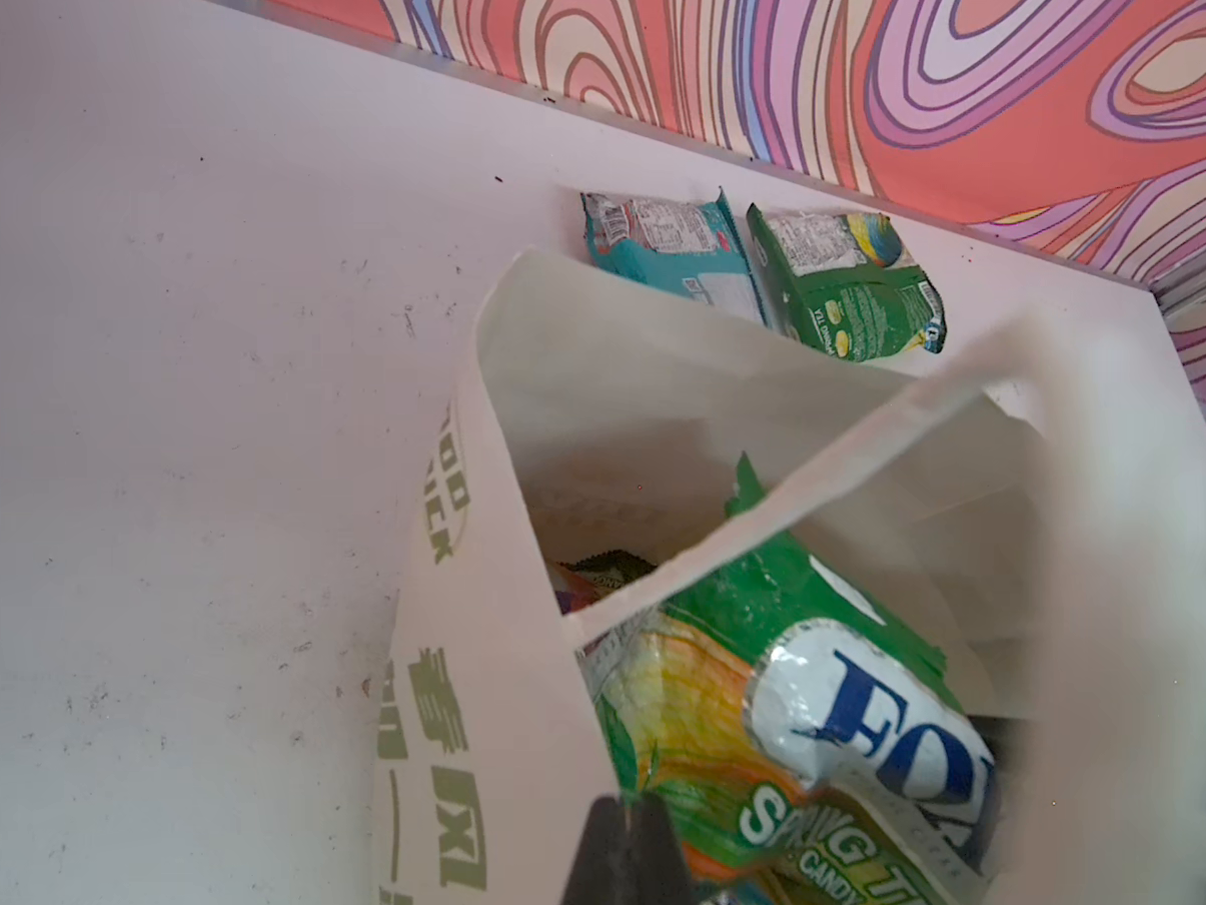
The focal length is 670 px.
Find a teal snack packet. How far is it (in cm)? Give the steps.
Location: (673, 247)
Opposite edges: (584, 206), (747, 262)
Span in the image = √((747 − 584)² + (262 − 206)²) = 172 px
Actual span ≈ 12.7 cm
Distance from the camera = focal length × actual span ÷ span in the image = 670 × 12.7 ÷ 172 = 49.5 cm
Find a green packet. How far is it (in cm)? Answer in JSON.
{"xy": [853, 297], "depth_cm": 51.8}
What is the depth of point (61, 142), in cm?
37.5
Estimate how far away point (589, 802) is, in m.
0.09
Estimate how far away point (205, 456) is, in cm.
34.0
